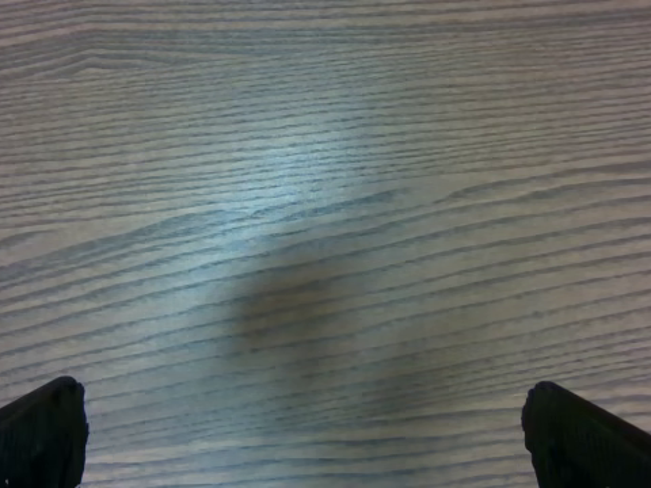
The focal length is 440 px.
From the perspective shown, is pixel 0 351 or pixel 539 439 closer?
pixel 539 439

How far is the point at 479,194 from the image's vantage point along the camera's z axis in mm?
240

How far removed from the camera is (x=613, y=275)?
9.66 inches

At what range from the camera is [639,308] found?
0.25 meters

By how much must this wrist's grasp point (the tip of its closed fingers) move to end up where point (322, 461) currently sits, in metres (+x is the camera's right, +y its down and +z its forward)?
(0.001, 0.081, 0.139)

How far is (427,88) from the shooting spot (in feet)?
0.78

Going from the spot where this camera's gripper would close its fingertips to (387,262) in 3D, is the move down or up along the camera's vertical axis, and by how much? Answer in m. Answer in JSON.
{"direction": "up", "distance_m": 0.025}

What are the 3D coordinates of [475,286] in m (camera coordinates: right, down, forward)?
(0.081, 0.023, 0.240)

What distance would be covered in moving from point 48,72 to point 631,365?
1.154ft

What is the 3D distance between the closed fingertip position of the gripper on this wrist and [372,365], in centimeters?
14.6

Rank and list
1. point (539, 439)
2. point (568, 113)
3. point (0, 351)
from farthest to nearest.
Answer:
1. point (568, 113)
2. point (0, 351)
3. point (539, 439)

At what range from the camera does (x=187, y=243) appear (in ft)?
0.75

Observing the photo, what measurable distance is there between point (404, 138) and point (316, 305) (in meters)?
0.10

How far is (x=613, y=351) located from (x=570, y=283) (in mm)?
45

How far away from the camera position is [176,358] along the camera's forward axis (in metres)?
0.23

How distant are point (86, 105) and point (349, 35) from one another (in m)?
0.14

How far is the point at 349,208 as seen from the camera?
0.769 ft

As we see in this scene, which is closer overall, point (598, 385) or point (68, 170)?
point (68, 170)

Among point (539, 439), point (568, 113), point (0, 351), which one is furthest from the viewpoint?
point (568, 113)

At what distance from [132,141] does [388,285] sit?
154 millimetres

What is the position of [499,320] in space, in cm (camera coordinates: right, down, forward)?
(9.4, 4.2, 24.1)

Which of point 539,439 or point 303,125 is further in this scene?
point 303,125

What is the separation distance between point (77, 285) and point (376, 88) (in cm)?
18.8

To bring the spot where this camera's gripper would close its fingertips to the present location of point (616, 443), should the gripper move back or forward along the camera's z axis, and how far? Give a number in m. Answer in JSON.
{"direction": "back", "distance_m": 0.026}

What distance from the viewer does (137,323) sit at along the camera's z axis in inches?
8.92

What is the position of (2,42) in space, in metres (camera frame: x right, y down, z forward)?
(-0.168, -0.104, 0.221)

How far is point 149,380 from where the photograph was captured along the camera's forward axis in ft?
0.74
